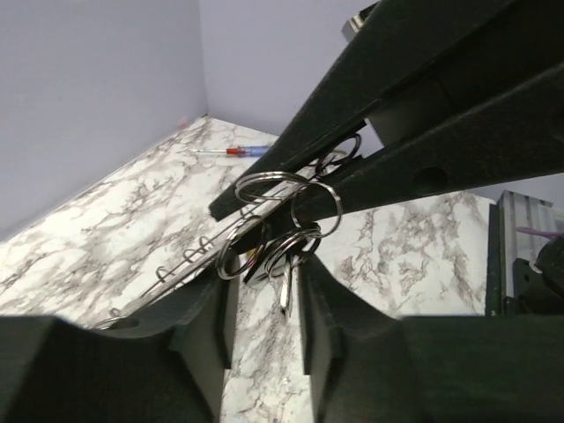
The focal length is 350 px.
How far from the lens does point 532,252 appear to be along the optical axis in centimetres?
59.5

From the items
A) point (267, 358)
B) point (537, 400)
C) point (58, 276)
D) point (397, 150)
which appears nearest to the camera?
point (537, 400)

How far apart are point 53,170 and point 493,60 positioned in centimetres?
68.4

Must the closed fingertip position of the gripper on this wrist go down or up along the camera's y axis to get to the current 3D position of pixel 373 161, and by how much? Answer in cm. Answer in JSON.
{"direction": "up", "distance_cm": 3.4}

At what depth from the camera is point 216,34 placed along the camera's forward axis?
807mm

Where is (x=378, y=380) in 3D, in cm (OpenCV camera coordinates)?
(1.3, 2.3, 4.8)

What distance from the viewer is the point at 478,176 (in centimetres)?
8.4

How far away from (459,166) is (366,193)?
26 millimetres

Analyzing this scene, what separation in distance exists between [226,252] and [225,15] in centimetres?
80.4

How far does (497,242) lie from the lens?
61.3 cm

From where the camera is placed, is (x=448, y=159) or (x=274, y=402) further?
(x=274, y=402)

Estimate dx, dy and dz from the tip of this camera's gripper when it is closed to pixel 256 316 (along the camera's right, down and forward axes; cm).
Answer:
(-3.3, 11.9, 32.0)

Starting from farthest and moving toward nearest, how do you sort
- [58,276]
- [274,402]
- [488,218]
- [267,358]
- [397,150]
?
[488,218], [58,276], [267,358], [274,402], [397,150]

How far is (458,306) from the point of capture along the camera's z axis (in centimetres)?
50.4

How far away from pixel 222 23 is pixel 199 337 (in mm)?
850

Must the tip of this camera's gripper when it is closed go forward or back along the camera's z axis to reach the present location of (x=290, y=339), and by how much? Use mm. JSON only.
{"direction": "forward", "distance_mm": 299}

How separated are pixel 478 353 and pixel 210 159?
2.500 ft

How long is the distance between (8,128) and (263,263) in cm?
57.6

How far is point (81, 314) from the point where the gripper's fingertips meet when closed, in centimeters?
42.0

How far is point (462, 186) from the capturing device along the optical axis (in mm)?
88

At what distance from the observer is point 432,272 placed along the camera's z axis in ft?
1.806

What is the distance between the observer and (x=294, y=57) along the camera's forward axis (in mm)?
759

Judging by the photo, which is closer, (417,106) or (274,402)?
(417,106)

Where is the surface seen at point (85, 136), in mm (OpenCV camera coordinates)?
(-366, -146, 629)

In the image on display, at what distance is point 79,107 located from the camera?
1.967ft

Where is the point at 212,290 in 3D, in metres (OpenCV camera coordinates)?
(-0.021, 0.022, 0.102)

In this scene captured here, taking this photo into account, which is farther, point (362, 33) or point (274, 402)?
point (274, 402)
